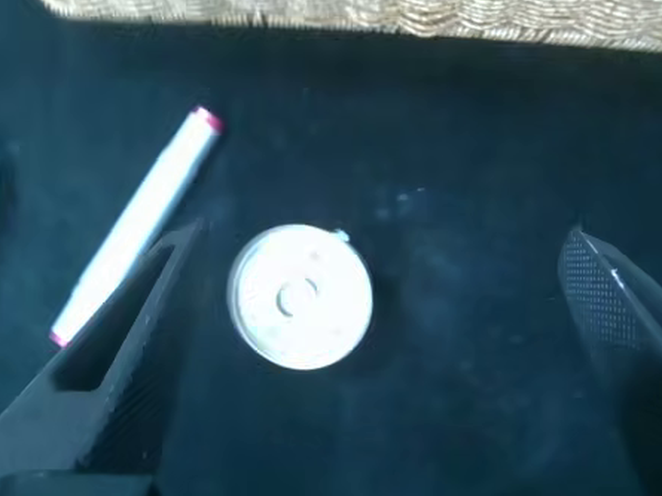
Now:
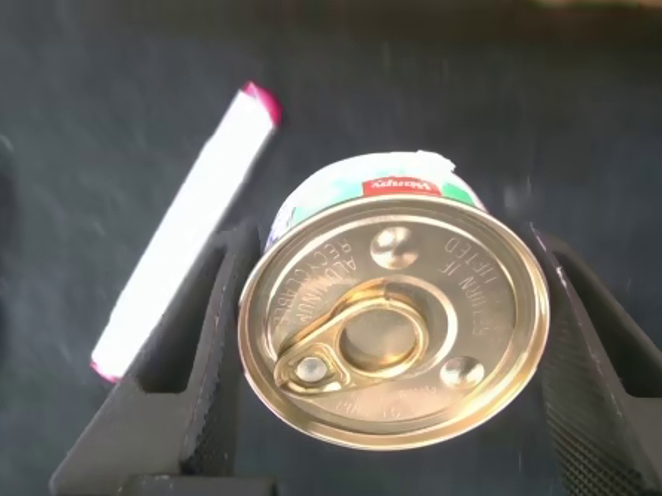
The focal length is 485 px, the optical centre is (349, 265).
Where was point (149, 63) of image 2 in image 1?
[128, 91]
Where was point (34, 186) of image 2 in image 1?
[31, 184]
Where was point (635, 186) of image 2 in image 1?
[510, 193]
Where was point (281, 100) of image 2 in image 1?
[224, 120]
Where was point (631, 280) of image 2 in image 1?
[516, 277]
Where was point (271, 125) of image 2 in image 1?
[212, 136]
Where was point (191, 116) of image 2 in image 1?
[155, 131]
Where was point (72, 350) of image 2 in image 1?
[38, 325]
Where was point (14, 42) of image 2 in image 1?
[33, 75]
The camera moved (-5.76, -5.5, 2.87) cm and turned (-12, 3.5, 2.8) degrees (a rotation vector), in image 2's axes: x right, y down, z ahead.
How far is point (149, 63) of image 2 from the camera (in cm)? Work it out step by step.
Match in image 1: (128, 91)
Lens distortion: small
Corrected for the turn = (128, 91) rotated by (12, -3.5, -2.8) degrees = (53, -29)
Shift in x = 53 − 149 = -96 px
Pixels from centre = 53 − 349 = -296 px
Depth = (focal length × move right − pixels from centre × move ahead) ÷ shift = (485 × (-5.76) − (-296) × 2.87) ÷ (-96) = (-2793.6 − (-849.52)) ÷ (-96) = -1944.08 ÷ (-96) = 20.3 cm
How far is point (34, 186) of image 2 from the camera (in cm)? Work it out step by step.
Match in image 1: (31, 184)
Lens distortion: small
Corrected for the turn = (31, 184) rotated by (12, -3.5, -2.8) degrees = (-40, 86)
Shift in y = 86 − 186 = -100 px
Pixels from centre = 86 − 265 = -179 px
Depth = (focal length × move down − pixels from centre × move ahead) ÷ shift = (485 × (-5.5) − (-179) × 2.87) ÷ (-100) = (-2667.5 − (-513.73)) ÷ (-100) = -2153.77 ÷ (-100) = 21.5 cm
